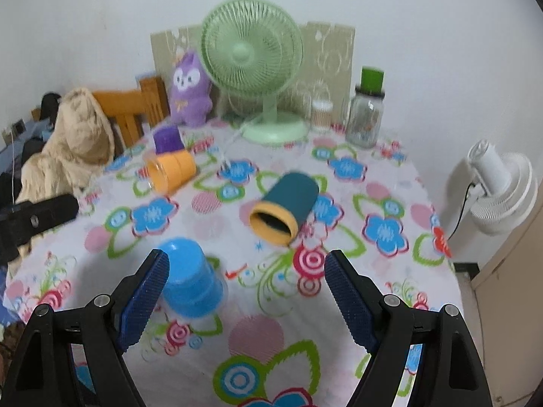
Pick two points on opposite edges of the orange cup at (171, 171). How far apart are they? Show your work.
Real size ~ 6.7 cm
Edges: (168, 152), (175, 190)
Size in pixels = sqrt((175 - 168)**2 + (190 - 152)**2) = 39 px
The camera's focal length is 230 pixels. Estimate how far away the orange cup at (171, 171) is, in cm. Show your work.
Depth = focal length * real size / size in pixels = 230 * 6.7 / 39 = 39.5 cm
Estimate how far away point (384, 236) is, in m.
0.299
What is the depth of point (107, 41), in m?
0.594
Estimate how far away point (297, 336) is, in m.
0.208
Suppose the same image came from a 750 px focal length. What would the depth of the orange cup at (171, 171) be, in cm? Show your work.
Depth = focal length * real size / size in pixels = 750 * 6.7 / 39 = 128.8 cm
